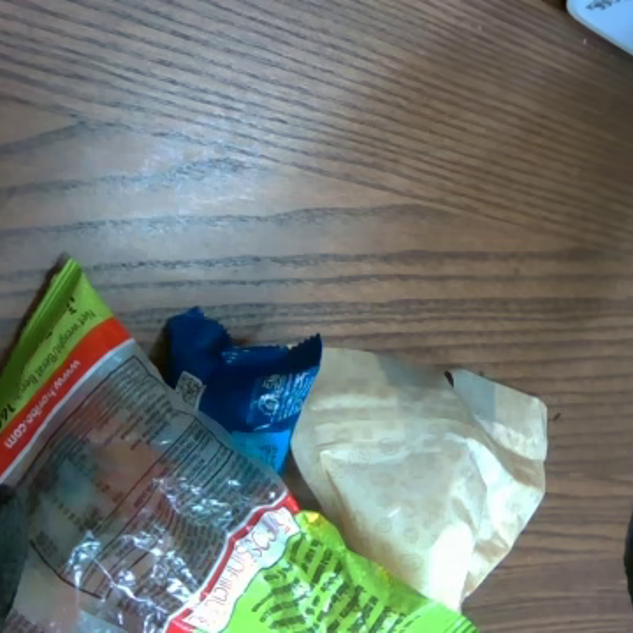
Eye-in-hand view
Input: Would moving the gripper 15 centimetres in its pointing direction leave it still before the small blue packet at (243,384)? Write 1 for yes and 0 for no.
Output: 0
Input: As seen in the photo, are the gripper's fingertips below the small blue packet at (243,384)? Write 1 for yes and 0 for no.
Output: 1.
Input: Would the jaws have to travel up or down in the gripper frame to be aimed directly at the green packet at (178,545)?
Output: In the tool frame, the vertical direction toward the green packet at (178,545) is down.
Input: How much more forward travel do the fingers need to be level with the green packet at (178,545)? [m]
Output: The green packet at (178,545) is 0.046 metres ahead.
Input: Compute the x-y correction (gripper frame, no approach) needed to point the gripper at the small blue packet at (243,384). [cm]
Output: It's 2.3 centimetres to the left and 2.6 centimetres down in the gripper's frame.
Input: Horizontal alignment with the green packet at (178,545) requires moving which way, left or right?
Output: I'd say left.
